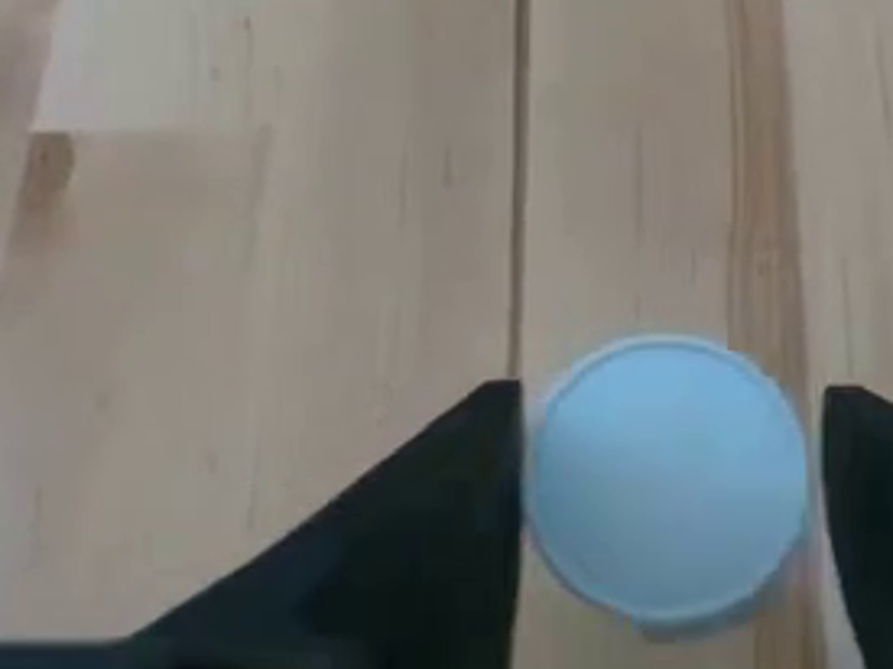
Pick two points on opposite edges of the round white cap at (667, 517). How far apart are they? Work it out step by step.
True size ≈ 2.7 cm
Edge pixels: (667, 336), (667, 634)
Size in the image = 634 - 336 = 298 px
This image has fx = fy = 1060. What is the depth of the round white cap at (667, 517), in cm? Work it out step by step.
Distance = focal length * true size / size in the image = 1060 * 2.7 / 298 = 9.6 cm
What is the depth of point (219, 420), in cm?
16.1
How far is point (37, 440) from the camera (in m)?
0.162
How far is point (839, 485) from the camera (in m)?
0.099
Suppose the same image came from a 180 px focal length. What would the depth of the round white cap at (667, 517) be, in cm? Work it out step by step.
Distance = focal length * true size / size in the image = 180 * 2.7 / 298 = 1.6 cm
